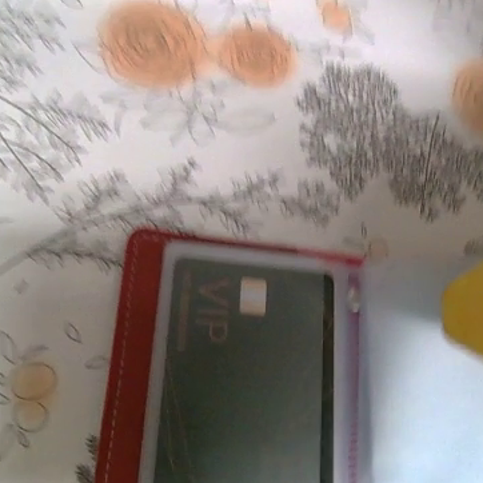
am I lined up on the dark VIP card to within 3 centimetres -> no
Would you say the red card holder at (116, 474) is less than 20 centimetres from the gripper's fingertips? -> yes
Fingertips to the wallet: how far? Don't use digits. -> eight centimetres
What is the depth gap between the gripper fingertips and the dark VIP card, along the approach direction only? Don't use digits. -> five centimetres
